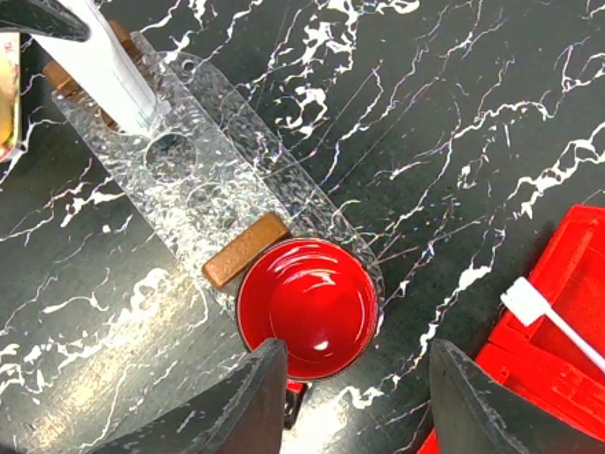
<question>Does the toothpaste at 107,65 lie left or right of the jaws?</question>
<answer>Left</answer>
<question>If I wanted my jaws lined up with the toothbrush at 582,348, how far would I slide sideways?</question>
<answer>Right by 15.4 centimetres</answer>
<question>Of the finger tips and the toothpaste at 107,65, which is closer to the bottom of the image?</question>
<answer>The finger tips</answer>
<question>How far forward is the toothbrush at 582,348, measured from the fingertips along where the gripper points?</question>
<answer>Roughly 12.8 centimetres</answer>
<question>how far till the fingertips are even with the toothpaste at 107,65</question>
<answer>Roughly 20.5 centimetres</answer>
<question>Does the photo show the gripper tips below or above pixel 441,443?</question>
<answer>Above</answer>
